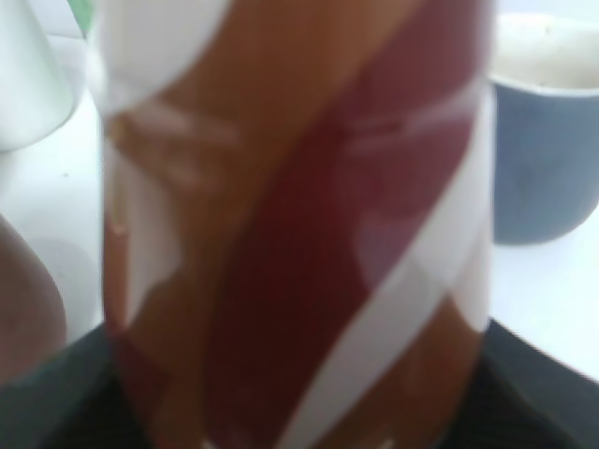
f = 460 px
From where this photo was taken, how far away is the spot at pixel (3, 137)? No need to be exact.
289 mm

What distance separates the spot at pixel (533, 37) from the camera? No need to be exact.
217 mm

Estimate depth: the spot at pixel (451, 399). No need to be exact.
84 mm

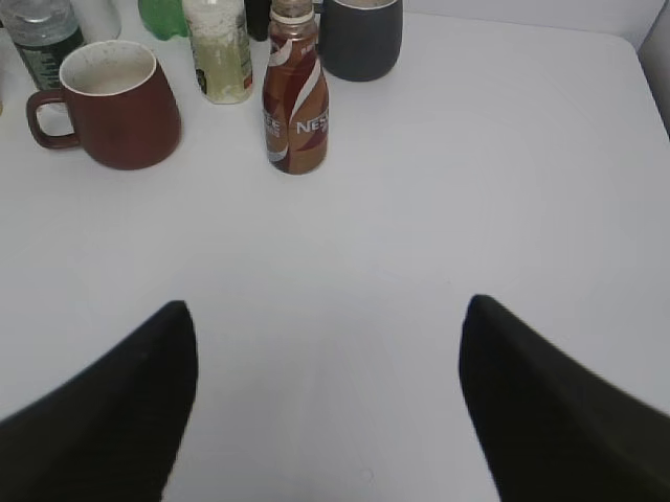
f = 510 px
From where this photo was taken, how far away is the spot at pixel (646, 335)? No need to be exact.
377 mm

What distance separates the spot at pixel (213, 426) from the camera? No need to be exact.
330 mm

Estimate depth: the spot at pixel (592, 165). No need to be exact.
480 mm

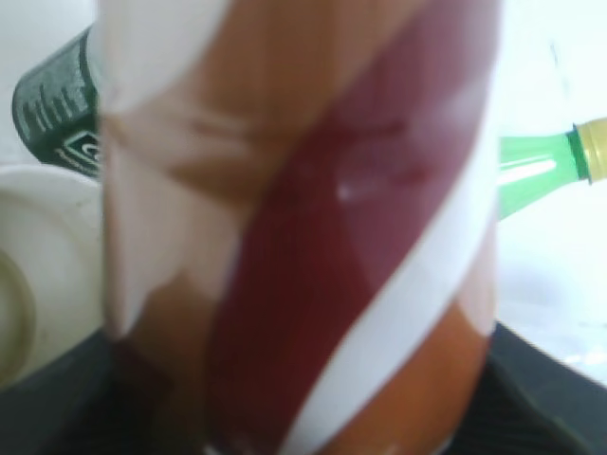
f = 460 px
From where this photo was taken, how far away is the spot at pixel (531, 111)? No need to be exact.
338 mm

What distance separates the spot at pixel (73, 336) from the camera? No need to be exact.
173 mm

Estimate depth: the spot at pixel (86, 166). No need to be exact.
192 mm

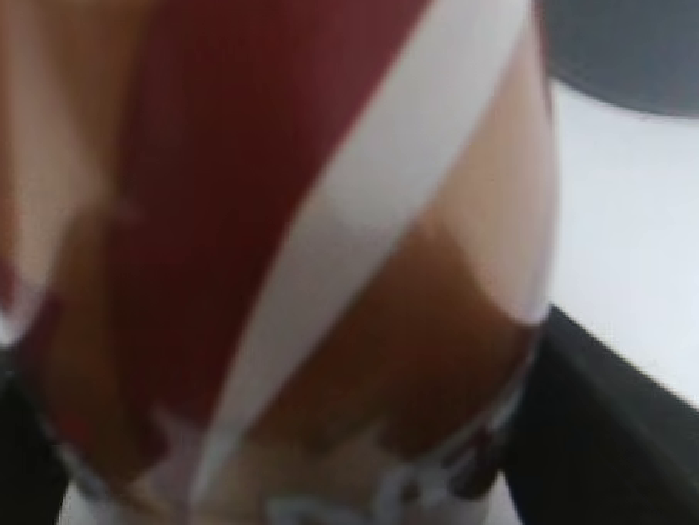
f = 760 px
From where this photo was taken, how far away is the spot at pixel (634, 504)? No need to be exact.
81 mm

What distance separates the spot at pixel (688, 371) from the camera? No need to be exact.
138 mm

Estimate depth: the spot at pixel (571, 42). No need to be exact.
177 mm

